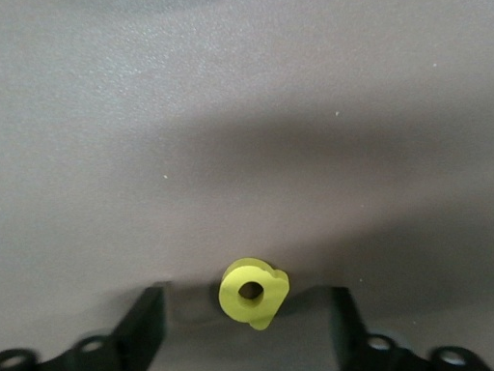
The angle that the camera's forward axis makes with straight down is 13 degrees.
